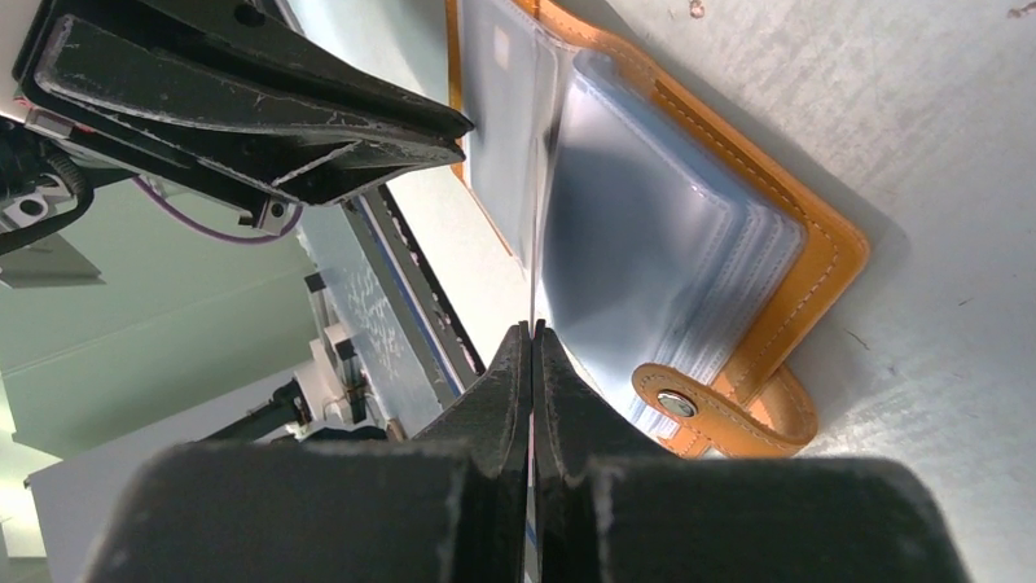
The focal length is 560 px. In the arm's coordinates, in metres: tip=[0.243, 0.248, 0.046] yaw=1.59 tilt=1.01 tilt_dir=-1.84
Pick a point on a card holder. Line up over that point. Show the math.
Card holder: pixel (688, 258)
Spot straight below the gripper: (599, 305)
Offset right in the image ≈ 0.027 m
Offset up in the image ≈ 0.032 m
Image right, in the arm's axes = (cos(yaw), sin(yaw)) = (cos(1.59), sin(1.59)) = (-0.019, 1.000)
Image up, in the arm's axes = (-sin(yaw), cos(yaw)) = (-1.000, -0.019)
Move = offset right × image right + offset up × image up = 0.027 × (-0.019, 1.000) + 0.032 × (-1.000, -0.019) = (-0.033, 0.026) m
Goal = tip + move = (0.243, 0.248) + (-0.033, 0.026) = (0.210, 0.274) m
Distance to move = √((-0.033)² + 0.026²) = 0.042 m
Already lined up (within 0.02 m)? 0.042 ≥ 0.02, so no
